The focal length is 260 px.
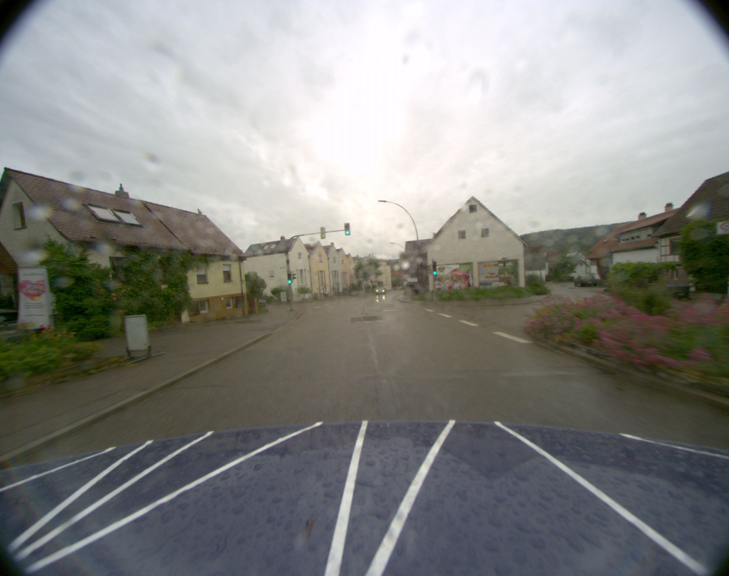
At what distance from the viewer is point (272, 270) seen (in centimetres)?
4070

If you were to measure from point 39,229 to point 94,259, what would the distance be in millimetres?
2450

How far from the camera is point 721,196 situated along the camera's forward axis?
18.9m

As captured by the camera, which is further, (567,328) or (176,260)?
(176,260)

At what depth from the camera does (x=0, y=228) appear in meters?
11.8

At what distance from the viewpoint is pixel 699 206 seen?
20287mm

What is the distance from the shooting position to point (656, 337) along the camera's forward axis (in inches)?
146

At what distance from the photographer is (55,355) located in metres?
5.04

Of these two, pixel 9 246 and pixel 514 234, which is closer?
pixel 9 246

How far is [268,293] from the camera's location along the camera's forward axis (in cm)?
4132

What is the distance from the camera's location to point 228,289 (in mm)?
17802

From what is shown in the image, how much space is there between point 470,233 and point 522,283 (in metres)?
6.86

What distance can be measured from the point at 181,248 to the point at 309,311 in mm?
9764

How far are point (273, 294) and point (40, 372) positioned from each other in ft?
124

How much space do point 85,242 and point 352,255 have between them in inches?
2193

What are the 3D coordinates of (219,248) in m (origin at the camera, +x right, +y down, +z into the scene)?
(-9.68, -2.59, 17.30)

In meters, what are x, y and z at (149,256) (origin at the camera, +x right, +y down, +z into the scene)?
(-10.72, -1.56, 12.94)

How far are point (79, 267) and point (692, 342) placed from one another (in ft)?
56.9

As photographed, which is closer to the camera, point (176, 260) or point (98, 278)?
point (98, 278)

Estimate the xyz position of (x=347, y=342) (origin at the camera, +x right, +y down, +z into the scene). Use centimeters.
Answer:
(-54, 174, 824)

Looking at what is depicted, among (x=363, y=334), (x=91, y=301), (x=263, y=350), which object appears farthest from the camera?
(x=91, y=301)

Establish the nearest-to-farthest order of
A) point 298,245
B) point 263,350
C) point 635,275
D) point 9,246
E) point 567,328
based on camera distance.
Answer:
point 567,328, point 263,350, point 9,246, point 635,275, point 298,245

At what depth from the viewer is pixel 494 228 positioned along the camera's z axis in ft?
79.5
